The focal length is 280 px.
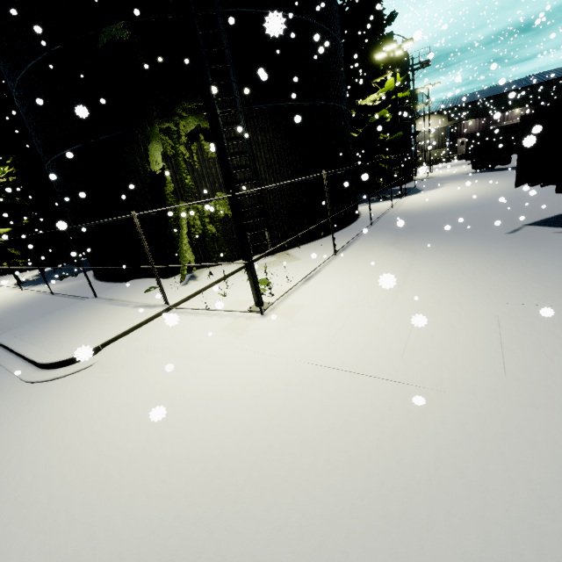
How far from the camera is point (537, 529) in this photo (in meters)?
2.48

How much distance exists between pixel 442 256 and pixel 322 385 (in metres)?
6.68

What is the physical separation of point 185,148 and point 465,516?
487 inches

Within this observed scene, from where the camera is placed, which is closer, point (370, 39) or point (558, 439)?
point (558, 439)

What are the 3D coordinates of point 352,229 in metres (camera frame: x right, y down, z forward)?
(3.75, -2.69, 14.71)

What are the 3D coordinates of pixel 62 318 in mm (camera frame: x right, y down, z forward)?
(-7729, 1322, 9953)

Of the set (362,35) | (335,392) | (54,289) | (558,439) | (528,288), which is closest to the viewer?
(558,439)

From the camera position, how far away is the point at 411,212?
1639 centimetres

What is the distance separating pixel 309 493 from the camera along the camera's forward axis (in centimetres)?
311

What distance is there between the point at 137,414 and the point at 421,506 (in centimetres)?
441

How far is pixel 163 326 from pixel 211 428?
4.39 m

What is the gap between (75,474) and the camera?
399 cm

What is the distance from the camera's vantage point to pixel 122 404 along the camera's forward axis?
17.1 ft

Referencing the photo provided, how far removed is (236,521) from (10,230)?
996 inches

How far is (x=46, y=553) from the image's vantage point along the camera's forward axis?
3.08 metres

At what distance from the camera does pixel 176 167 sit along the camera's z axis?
11.2 meters

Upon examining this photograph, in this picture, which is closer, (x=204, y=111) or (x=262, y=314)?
(x=262, y=314)

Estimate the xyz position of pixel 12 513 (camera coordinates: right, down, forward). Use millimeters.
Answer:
(-3459, 2995, 3623)

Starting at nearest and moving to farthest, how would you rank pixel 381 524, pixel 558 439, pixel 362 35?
pixel 381 524 → pixel 558 439 → pixel 362 35

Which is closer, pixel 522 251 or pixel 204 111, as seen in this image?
pixel 522 251

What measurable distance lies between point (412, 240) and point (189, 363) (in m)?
9.54

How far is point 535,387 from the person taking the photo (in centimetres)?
382

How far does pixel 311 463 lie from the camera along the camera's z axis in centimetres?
345
